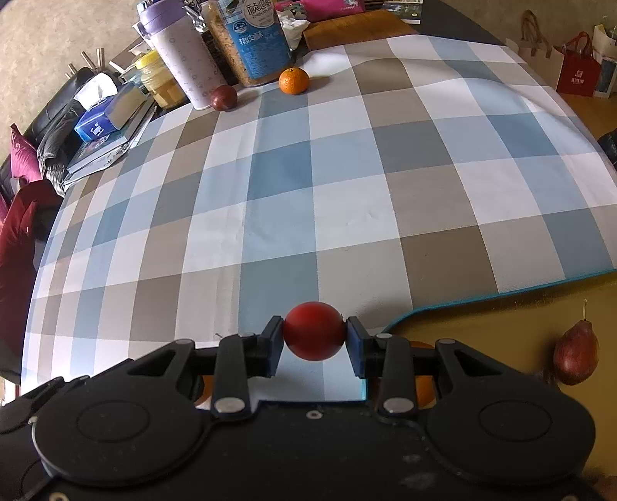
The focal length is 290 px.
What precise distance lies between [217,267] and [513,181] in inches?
10.70

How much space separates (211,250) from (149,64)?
37.3 cm

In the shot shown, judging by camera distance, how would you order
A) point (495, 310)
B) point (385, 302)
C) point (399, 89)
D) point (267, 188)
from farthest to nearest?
point (399, 89)
point (267, 188)
point (385, 302)
point (495, 310)

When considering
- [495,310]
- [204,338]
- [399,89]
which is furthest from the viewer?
[399,89]

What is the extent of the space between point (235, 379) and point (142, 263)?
0.264 metres

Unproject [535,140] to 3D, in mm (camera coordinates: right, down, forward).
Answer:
(225, -116, 215)

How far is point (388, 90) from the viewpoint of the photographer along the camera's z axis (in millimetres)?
292

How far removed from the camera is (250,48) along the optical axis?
0.304m

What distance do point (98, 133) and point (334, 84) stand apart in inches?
19.37

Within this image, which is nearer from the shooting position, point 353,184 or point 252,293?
point 252,293

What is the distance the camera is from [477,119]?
243mm

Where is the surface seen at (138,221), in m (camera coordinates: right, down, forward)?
(-0.217, -0.038, 0.302)

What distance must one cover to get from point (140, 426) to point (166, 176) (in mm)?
350

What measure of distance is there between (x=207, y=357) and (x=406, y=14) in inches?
25.33

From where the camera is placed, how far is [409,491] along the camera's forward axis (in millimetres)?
33

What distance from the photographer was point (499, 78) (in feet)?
0.871

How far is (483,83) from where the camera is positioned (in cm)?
25.8

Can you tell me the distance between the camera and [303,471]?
39 mm

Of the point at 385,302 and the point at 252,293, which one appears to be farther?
the point at 252,293

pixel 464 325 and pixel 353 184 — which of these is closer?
pixel 464 325

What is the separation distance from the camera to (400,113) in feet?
0.885

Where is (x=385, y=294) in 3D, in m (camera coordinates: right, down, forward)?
(0.048, 0.028, 0.194)

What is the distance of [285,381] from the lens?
0.184m
